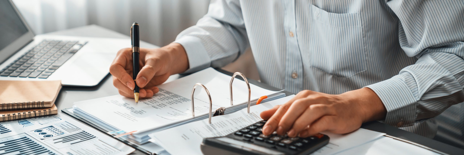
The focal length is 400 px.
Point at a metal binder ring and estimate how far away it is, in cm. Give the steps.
Pixel: (209, 101)
Edge pixels: (196, 83), (209, 123)
Size in pixels = sqrt((209 - 196)^2 + (123 - 83)^2) = 42 px
True size: about 5.9 cm
Depth = focal length * true size / size in pixels = 400 * 5.9 / 42 = 56.2 cm
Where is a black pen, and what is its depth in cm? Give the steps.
Pixel: (135, 56)
Edge pixels: (134, 22), (136, 103)
Size in pixels = sqrt((136 - 134)^2 + (103 - 22)^2) = 81 px
True size: about 14.2 cm
Depth = focal length * true size / size in pixels = 400 * 14.2 / 81 = 70.1 cm
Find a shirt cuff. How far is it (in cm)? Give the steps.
Pixel: (396, 101)
Edge pixels: (384, 80), (409, 125)
Size in pixels = sqrt((409 - 384)^2 + (125 - 80)^2) = 51 px
True size: about 7.6 cm
Depth = focal length * true size / size in pixels = 400 * 7.6 / 51 = 59.6 cm
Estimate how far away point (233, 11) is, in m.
0.941
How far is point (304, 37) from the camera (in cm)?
82.4
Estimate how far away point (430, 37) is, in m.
0.648
